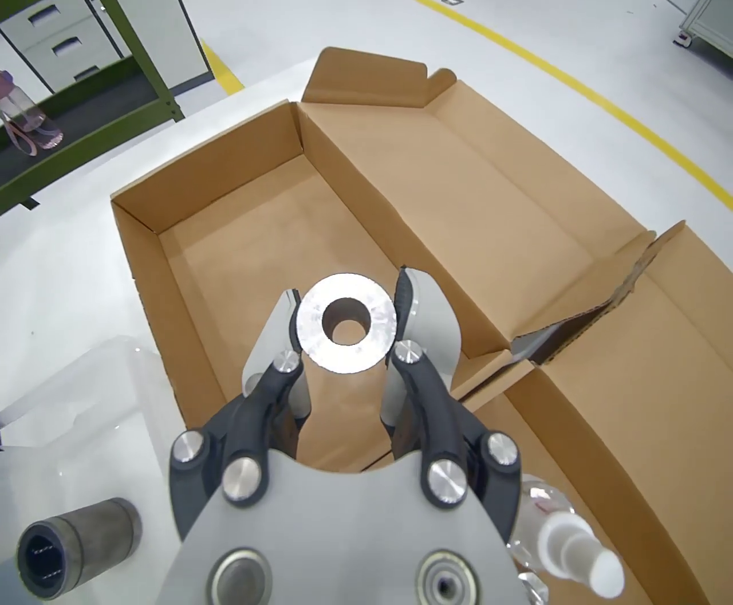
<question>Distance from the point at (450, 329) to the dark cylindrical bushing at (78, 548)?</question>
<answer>around 27.8 cm</answer>
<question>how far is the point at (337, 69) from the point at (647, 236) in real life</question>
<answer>around 36.4 cm</answer>
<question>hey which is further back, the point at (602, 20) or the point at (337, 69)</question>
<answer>the point at (602, 20)</answer>
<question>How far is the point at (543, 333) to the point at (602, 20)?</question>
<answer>around 282.1 cm</answer>
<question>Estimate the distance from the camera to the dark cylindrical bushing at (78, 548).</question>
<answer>around 15.8 cm</answer>
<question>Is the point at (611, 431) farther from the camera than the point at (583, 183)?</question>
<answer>no</answer>
